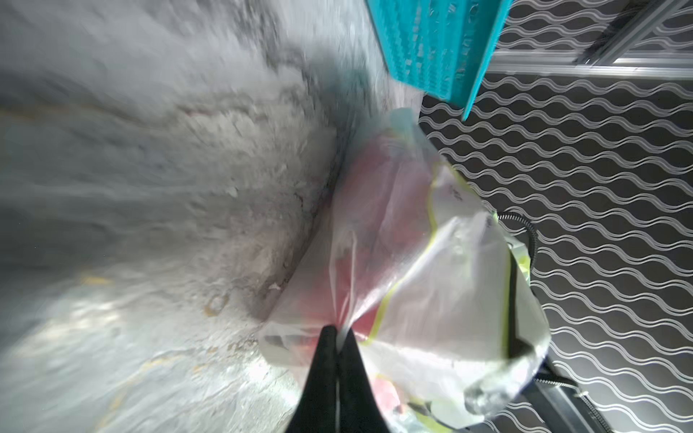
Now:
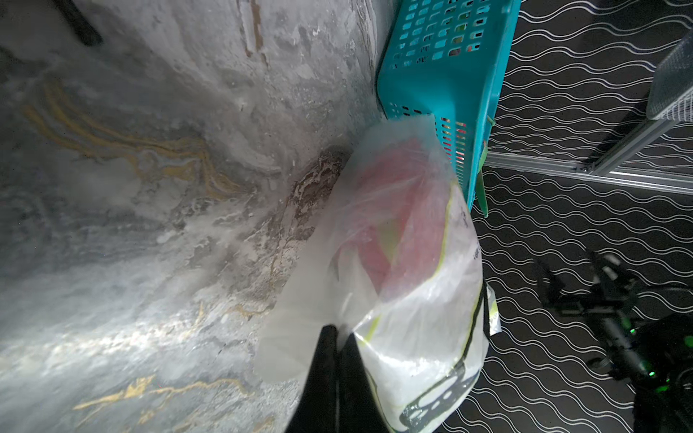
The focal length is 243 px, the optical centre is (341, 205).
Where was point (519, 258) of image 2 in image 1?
[507, 176]
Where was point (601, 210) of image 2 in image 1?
[599, 110]
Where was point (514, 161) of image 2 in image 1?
[504, 61]
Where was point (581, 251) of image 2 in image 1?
[574, 159]
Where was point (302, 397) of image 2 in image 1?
on the gripper
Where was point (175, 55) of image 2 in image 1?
out of view
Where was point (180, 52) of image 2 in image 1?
out of view
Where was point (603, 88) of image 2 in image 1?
out of view
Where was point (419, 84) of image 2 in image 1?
out of view
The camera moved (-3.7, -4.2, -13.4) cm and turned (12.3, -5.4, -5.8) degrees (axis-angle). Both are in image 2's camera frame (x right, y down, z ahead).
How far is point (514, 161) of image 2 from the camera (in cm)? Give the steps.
In image 1: (504, 61)
Lens distortion: small, but non-square pixels can throw off triangulation
Estimated depth ≈ 83.4 cm
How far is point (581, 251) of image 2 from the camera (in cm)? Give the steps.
In image 1: (574, 159)
Lens distortion: small
With the camera's turn undone = (574, 159) rotated by (-12.3, 5.4, 5.8) degrees = (622, 237)
Disparity in x = 622 - 581 = 41 px
Pixels from centre = 622 - 341 = 281 px
Depth = (focal length · move right - pixels from centre · move ahead) / disparity = (243 · (-3.7) - 281 · (-13.4)) / 41 = (-899.1 - (-3765.4)) / 41 = 2866.3 / 41 = 69.9 cm
